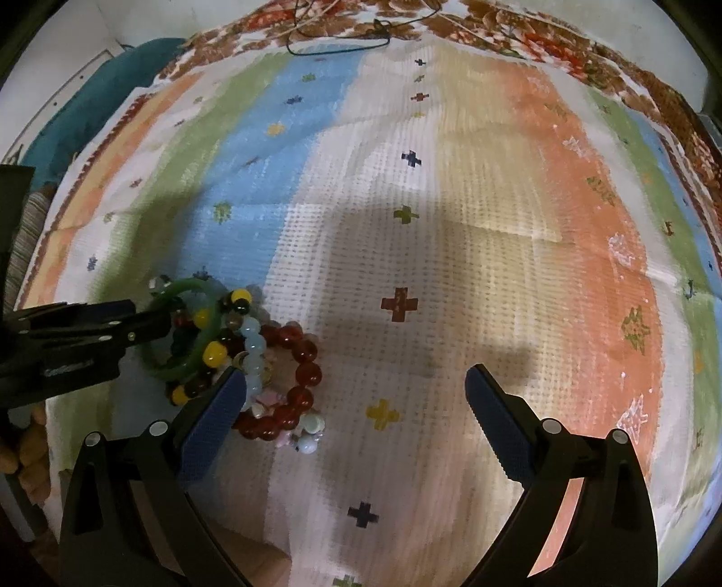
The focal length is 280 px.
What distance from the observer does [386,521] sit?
0.11 m

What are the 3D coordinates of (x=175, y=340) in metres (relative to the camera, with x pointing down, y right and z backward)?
(0.030, -0.123, -0.154)

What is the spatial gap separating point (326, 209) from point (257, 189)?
6.5 cm

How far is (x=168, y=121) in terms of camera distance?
0.29 meters

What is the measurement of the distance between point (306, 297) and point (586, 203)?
23.8 centimetres

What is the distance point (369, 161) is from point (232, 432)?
20.6cm

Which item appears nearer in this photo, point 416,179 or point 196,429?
point 196,429

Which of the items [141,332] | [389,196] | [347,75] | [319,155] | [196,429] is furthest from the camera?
[347,75]

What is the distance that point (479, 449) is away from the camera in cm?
11.8

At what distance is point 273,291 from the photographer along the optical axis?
16.3cm

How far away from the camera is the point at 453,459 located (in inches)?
4.63

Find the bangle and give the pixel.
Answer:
(192,285)

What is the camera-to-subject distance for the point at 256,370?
132 mm

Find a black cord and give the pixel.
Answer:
(339, 45)

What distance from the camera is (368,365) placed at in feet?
0.46

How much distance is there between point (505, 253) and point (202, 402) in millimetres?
176

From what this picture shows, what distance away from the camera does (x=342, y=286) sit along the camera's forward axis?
0.520ft

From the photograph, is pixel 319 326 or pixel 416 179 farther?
pixel 416 179

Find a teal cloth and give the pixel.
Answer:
(113, 90)

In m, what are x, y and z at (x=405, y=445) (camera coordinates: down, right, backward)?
(0.075, 0.023, -0.123)
